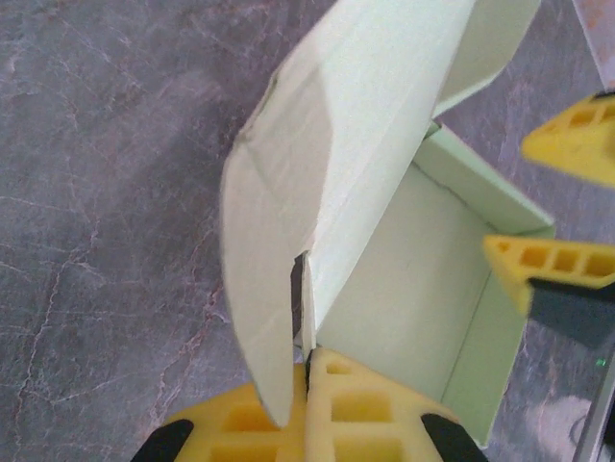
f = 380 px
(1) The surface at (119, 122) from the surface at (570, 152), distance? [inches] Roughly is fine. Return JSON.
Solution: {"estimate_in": 9}
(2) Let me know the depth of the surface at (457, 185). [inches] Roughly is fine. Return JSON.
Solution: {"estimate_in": 10}
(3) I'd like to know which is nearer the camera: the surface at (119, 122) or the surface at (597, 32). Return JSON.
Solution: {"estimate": "surface at (119, 122)"}
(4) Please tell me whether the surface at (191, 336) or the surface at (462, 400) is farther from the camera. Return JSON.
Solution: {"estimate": "surface at (462, 400)"}
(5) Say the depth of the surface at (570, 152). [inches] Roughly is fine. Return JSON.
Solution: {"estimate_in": 8}
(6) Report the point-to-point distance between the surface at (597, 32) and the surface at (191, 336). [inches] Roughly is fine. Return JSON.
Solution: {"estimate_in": 22}
